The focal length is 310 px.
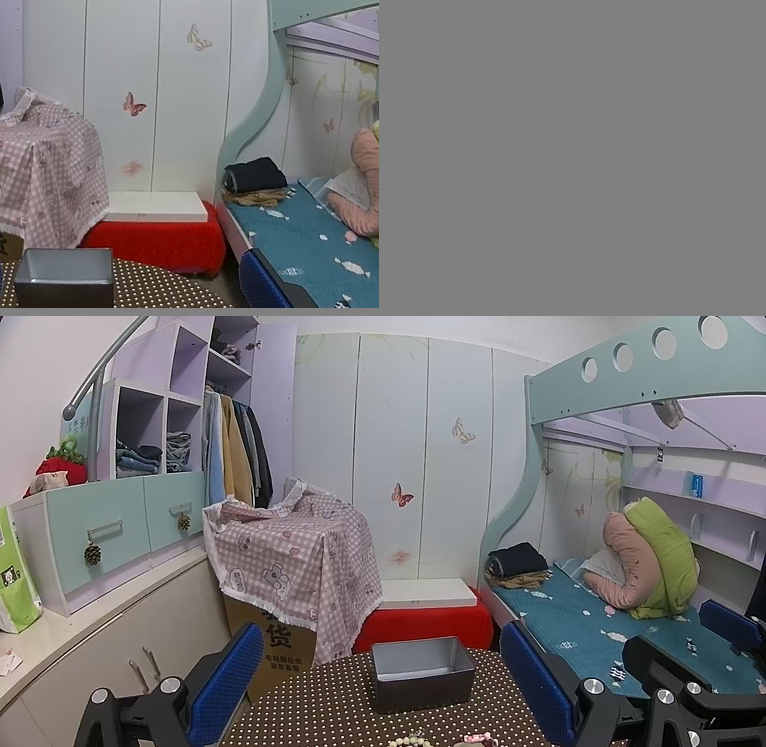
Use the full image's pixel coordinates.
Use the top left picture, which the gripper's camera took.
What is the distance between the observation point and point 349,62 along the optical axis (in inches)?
69.67

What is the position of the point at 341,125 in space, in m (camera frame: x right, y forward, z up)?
(1.025, 1.859, 0.199)

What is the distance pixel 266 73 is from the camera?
5.652 feet

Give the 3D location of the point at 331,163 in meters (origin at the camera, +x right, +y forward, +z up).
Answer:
(0.963, 1.909, -0.051)

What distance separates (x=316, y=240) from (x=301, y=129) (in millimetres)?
788

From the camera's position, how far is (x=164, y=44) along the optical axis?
1604 millimetres

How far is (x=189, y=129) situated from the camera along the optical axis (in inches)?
68.38

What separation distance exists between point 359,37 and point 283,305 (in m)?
2.136

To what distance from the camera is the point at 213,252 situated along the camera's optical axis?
154.4 centimetres

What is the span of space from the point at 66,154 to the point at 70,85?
0.587 meters

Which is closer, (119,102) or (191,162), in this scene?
(119,102)

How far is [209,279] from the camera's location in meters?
1.609

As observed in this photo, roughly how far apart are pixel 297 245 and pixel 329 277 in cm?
24.1

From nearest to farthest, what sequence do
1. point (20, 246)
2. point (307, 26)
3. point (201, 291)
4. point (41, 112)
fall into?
point (201, 291)
point (20, 246)
point (41, 112)
point (307, 26)

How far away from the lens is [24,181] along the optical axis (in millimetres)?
881

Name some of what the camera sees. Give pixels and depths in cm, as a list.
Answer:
- bunk bed (371, 240): 125.0 cm

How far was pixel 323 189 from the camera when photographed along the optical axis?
1660 mm

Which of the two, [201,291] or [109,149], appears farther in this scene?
[109,149]
